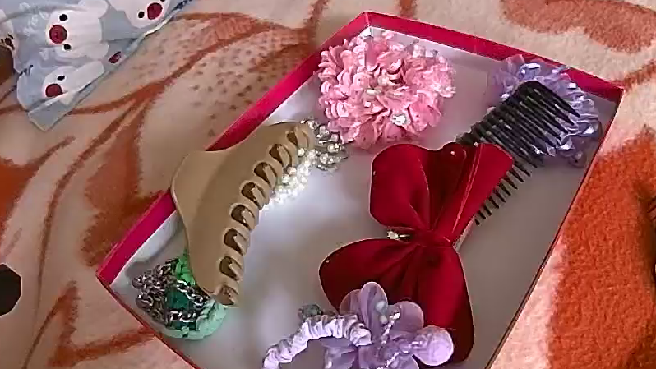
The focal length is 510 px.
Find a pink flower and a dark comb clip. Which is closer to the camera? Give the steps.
Pink flower: at (381, 90), depth ≈ 31.9 cm
Dark comb clip: at (533, 123), depth ≈ 28.3 cm
Depths: 28.3 < 31.9
Closer: dark comb clip
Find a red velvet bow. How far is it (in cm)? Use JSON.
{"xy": [427, 194], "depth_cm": 26.9}
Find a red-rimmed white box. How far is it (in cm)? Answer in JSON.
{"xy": [505, 253], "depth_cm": 26.7}
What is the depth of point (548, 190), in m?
0.283
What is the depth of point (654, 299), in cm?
25.4
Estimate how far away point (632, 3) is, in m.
0.365
